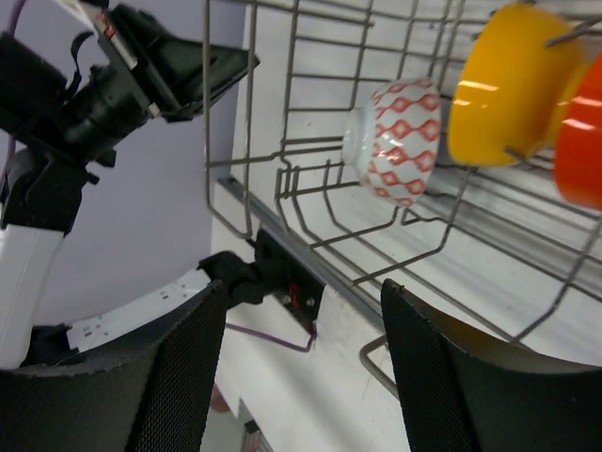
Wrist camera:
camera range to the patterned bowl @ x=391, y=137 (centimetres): 28.8
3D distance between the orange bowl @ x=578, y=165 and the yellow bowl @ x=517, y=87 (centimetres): 6.0
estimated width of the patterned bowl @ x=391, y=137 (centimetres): 7.9
